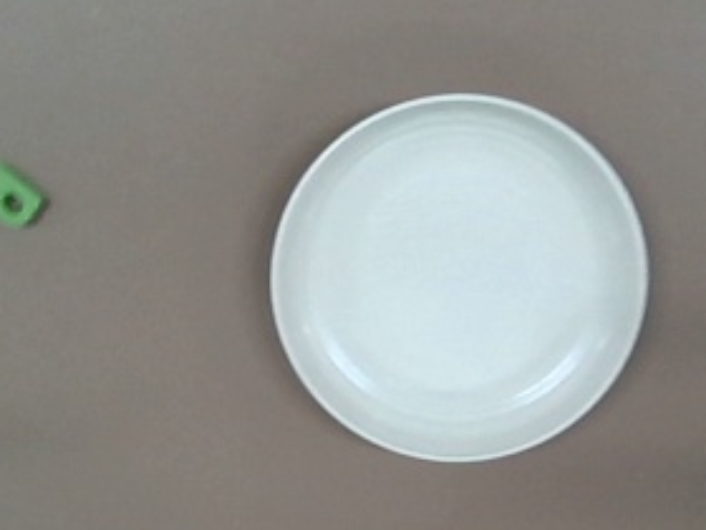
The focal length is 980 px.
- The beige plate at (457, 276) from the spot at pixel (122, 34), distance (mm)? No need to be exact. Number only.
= 215
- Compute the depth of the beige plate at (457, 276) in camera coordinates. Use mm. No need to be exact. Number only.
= 534
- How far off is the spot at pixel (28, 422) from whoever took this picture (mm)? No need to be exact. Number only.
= 571
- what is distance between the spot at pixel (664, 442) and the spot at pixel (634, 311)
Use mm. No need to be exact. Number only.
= 90
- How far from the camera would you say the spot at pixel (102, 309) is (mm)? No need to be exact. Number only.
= 555
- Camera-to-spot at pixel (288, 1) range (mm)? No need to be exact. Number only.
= 517
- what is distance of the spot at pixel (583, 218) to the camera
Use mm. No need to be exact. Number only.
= 520
